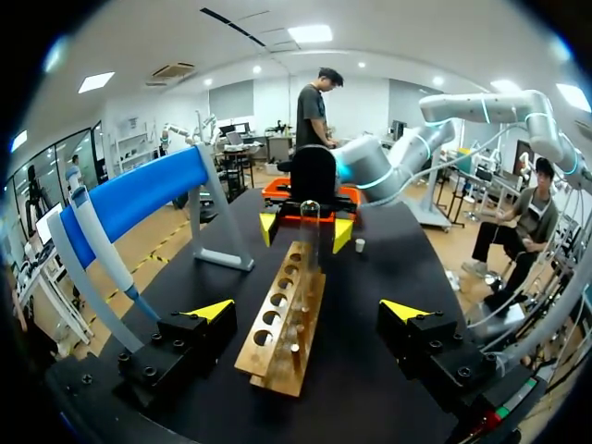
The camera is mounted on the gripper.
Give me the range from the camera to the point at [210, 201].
approximately 256cm
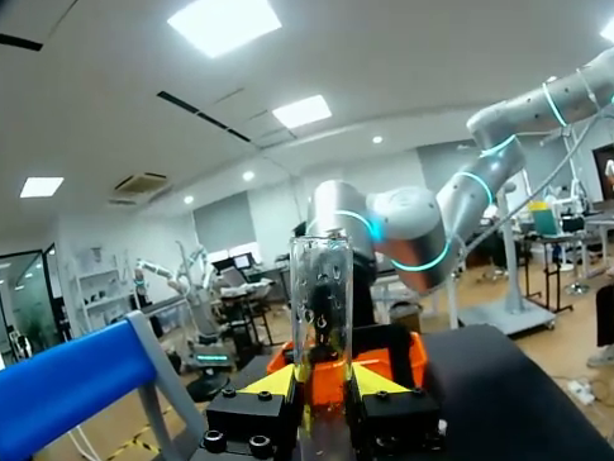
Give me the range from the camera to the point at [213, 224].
approximately 603cm
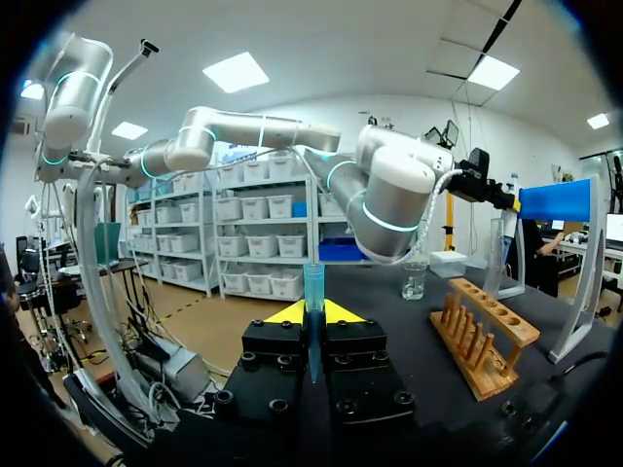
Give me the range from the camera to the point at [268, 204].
approximately 222cm
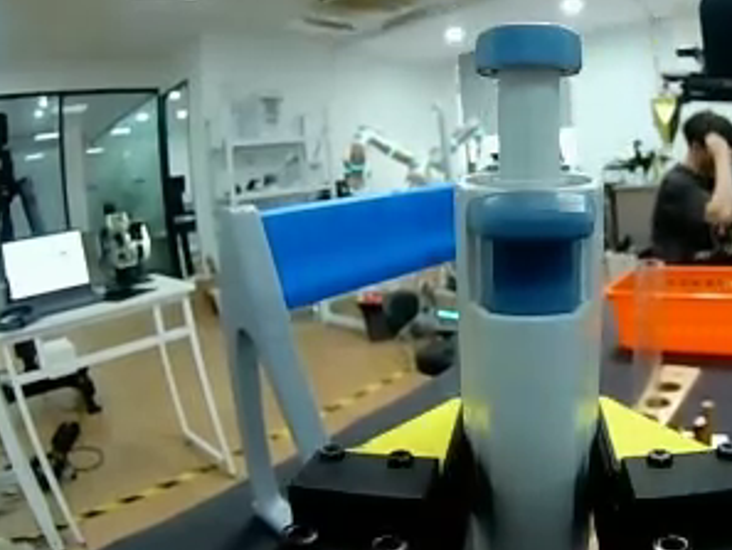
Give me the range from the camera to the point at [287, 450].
approximately 210cm
